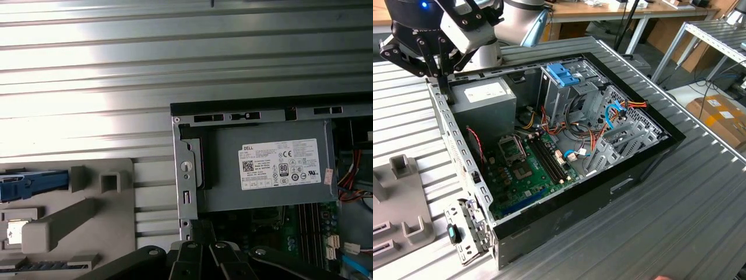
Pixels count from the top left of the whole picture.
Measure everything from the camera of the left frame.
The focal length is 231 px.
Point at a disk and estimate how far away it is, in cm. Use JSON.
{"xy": [23, 184], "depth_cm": 23.3}
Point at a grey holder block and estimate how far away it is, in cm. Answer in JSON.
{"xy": [64, 216], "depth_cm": 26.4}
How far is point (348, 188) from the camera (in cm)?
32.1
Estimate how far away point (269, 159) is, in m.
0.219
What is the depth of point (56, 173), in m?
0.303
